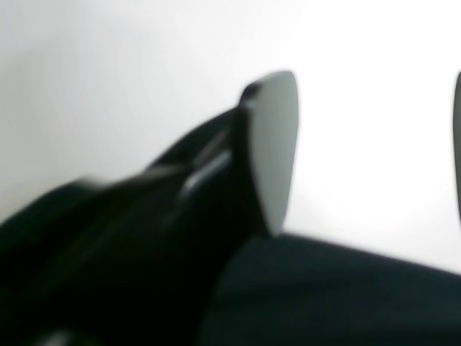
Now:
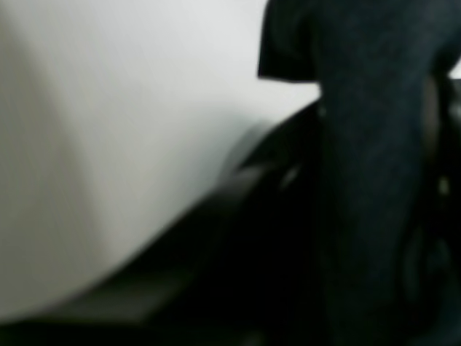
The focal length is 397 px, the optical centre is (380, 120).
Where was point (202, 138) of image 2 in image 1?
out of view
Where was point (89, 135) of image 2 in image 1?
out of view
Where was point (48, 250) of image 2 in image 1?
out of view
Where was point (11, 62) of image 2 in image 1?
out of view
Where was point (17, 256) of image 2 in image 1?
out of view
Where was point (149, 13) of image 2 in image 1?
out of view
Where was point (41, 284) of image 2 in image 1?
out of view
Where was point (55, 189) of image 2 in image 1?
out of view
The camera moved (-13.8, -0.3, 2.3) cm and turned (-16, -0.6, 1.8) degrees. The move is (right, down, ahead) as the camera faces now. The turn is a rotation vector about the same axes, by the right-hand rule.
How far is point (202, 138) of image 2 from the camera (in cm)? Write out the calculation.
In image 1: out of view, so can't triangulate
Depth by eye ≈ 17.8 cm
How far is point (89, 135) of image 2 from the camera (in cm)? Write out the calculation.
In image 1: out of view, so can't triangulate
Depth by eye ≈ 17.0 cm
